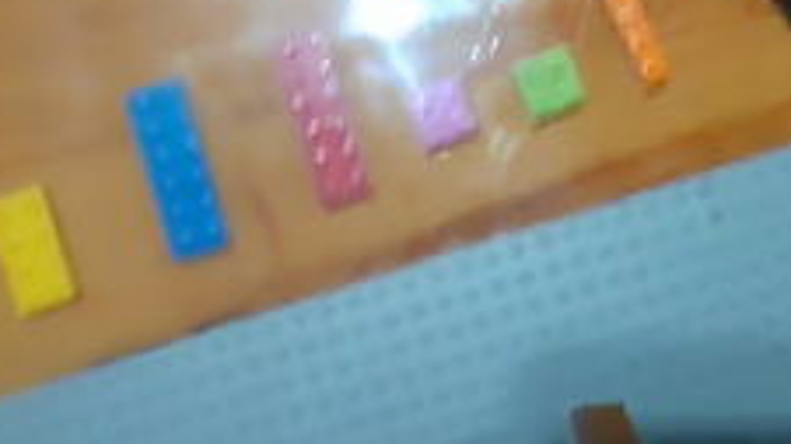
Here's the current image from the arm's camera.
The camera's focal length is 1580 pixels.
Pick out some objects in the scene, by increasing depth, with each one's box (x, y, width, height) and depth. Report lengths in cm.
1. blue lego brick: [126, 80, 105, 182], 43.9 cm
2. pink lego brick: [413, 77, 63, 77], 44.3 cm
3. green lego brick: [514, 45, 70, 81], 44.6 cm
4. pink lego brick: [280, 35, 91, 175], 44.6 cm

